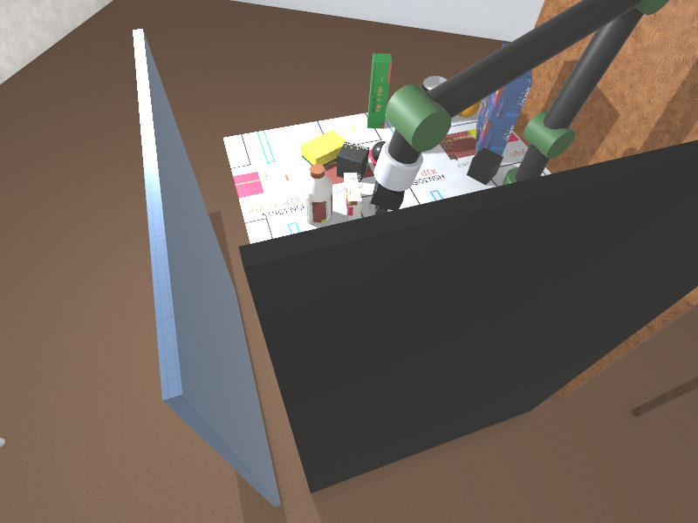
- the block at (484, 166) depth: 101.0 centimetres
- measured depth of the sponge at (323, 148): 104.5 centimetres
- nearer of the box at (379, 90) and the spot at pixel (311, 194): the spot at pixel (311, 194)
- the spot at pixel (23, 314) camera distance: 161.8 centimetres
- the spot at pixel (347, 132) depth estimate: 115.0 centimetres
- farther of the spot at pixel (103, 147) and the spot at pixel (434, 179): the spot at pixel (103, 147)
